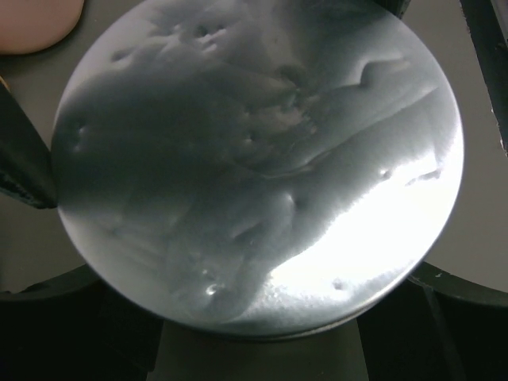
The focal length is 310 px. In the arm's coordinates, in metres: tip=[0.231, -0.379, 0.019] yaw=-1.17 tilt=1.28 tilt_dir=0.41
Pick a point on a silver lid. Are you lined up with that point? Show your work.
Silver lid: pixel (258, 152)
Spot straight below the gripper: (260, 230)
Gap right in the image ≈ 0.004 m
Gap up in the image ≈ -0.010 m, after correcting for the viewing angle (in raw pixels, the point is above the landing spot)
Image right, in the arm's axes = (cos(yaw), sin(yaw)) = (cos(-1.17), sin(-1.17)) = (0.390, -0.921)
Image up, in the arm's axes = (-sin(yaw), cos(yaw)) = (0.921, 0.390)
Move = gap right · image right + gap up · image up = 0.004 · (0.390, -0.921) + (-0.010) · (0.921, 0.390) = (-0.008, -0.008) m
Goal = tip + move = (0.231, -0.379) + (-0.008, -0.008) = (0.223, -0.387) m
Distance to move = √((-0.008)² + (-0.008)²) = 0.011 m
Lined up (within 0.02 m)? 0.011 < 0.02, so yes
